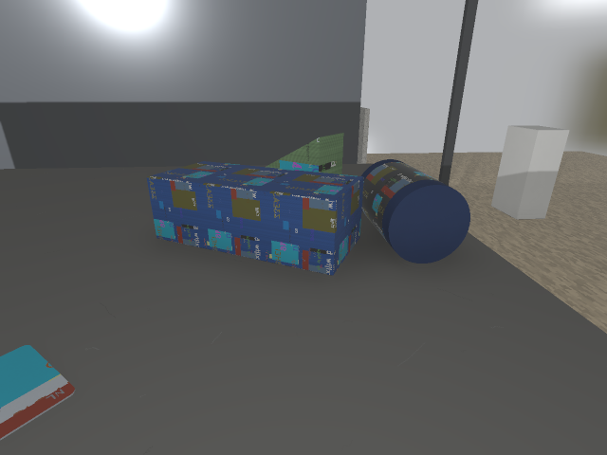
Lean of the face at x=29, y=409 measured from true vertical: 90 degrees
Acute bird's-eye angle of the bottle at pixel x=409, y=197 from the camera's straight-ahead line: 6 degrees
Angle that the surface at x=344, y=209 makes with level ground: 90 degrees
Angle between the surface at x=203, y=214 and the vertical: 0 degrees
